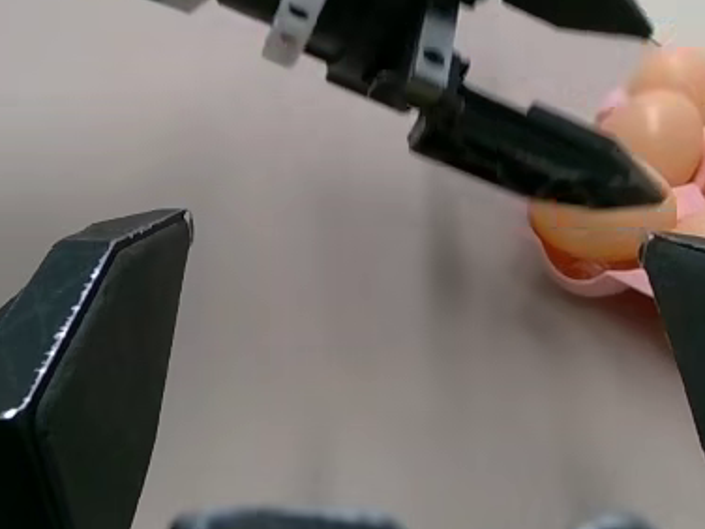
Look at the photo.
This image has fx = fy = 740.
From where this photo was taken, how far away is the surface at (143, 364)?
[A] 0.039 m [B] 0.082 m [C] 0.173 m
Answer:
B
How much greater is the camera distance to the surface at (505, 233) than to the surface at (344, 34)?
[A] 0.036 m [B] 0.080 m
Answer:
B
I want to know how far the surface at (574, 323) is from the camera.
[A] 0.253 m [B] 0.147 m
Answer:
A
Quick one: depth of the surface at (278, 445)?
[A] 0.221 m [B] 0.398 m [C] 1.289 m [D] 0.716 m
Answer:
A
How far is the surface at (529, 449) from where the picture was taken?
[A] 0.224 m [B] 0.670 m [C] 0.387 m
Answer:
A
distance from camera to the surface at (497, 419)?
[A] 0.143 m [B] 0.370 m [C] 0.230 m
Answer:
C
